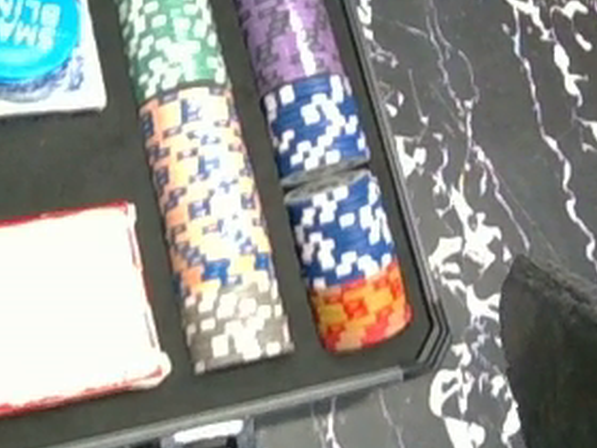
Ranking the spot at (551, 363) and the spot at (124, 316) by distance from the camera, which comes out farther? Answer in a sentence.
The spot at (124, 316) is deeper.
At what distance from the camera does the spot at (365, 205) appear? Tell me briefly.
36.8 cm, roughly.
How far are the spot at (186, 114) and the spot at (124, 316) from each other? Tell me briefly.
8.0 cm or so.
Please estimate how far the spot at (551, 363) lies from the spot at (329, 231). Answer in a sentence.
It's about 23.6 cm.
